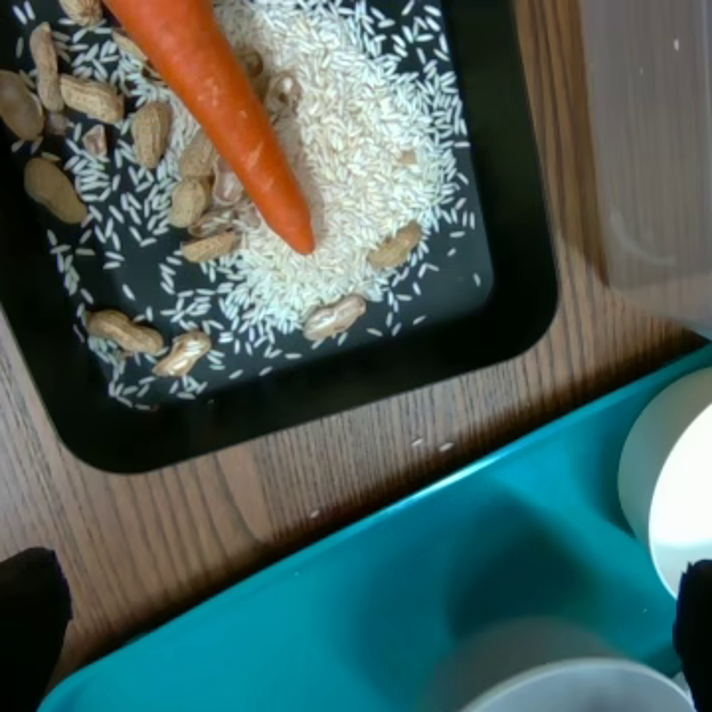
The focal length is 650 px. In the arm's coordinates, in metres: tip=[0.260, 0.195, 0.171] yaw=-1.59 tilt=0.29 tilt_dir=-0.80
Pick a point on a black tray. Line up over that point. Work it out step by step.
Black tray: at (127, 442)
Spot straight below the gripper: (283, 333)
Error right in the picture ≈ -0.060 m
Error up in the picture ≈ -0.036 m
Picture right, in the arm's axes = (cos(yaw), sin(yaw)) = (cos(-1.59), sin(-1.59)) = (-0.019, -1.000)
Picture up, in the arm's axes = (-sin(yaw), cos(yaw)) = (1.000, -0.019)
Move = error right × picture right + error up × picture up = -0.060 × (-0.019, -1.000) + (-0.036) × (1.000, -0.019) = (-0.035, 0.061) m
Target = tip + move = (0.260, 0.195) + (-0.035, 0.061) = (0.225, 0.256) m
Distance to move = √((-0.035)² + 0.061²) = 0.070 m
Lined up to begin with (within 0.02 m)? 0.070 ≥ 0.02, so no
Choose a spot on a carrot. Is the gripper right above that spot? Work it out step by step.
Carrot: at (224, 88)
Spot straight below the gripper: (283, 333)
Error right in the picture ≈ -0.019 m
Error up in the picture ≈ 0.089 m
Picture right, in the arm's axes = (cos(yaw), sin(yaw)) = (cos(-1.59), sin(-1.59)) = (-0.019, -1.000)
Picture up, in the arm's axes = (-sin(yaw), cos(yaw)) = (1.000, -0.019)
Move = error right × picture right + error up × picture up = -0.019 × (-0.019, -1.000) + 0.089 × (1.000, -0.019) = (0.089, 0.017) m
Target = tip + move = (0.260, 0.195) + (0.089, 0.017) = (0.349, 0.212) m
Distance to move = √(0.089² + 0.017²) = 0.091 m
Lined up (within 0.02 m)? 0.091 ≥ 0.02, so no
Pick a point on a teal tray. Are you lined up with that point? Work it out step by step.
Teal tray: at (505, 544)
Spot straight below the gripper: (283, 333)
Error right in the picture ≈ 0.104 m
Error up in the picture ≈ -0.107 m
Picture right, in the arm's axes = (cos(yaw), sin(yaw)) = (cos(-1.59), sin(-1.59)) = (-0.019, -1.000)
Picture up, in the arm's axes = (-sin(yaw), cos(yaw)) = (1.000, -0.019)
Move = error right × picture right + error up × picture up = 0.104 × (-0.019, -1.000) + (-0.107) × (1.000, -0.019) = (-0.109, -0.102) m
Target = tip + move = (0.260, 0.195) + (-0.109, -0.102) = (0.151, 0.093) m
Distance to move = √((-0.109)² + (-0.102)²) = 0.149 m
Lined up (within 0.02 m)? 0.149 ≥ 0.02, so no
